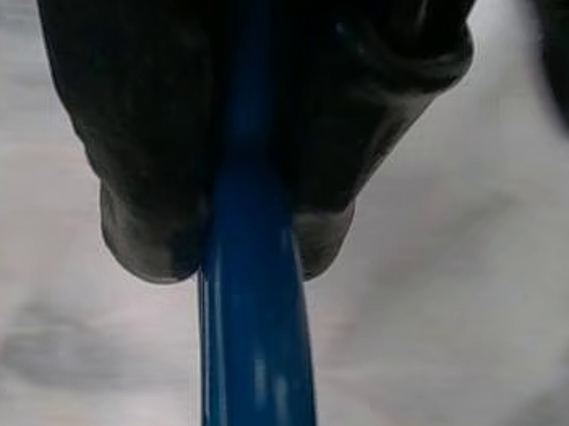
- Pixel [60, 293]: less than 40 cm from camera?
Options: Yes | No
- No
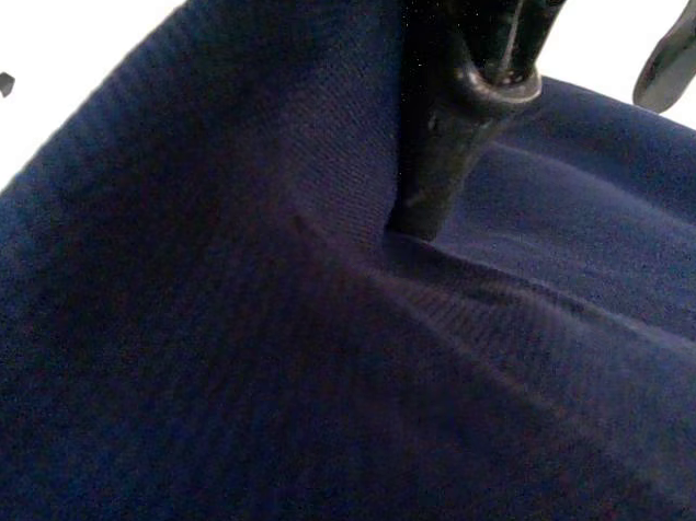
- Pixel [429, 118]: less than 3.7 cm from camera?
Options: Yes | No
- No
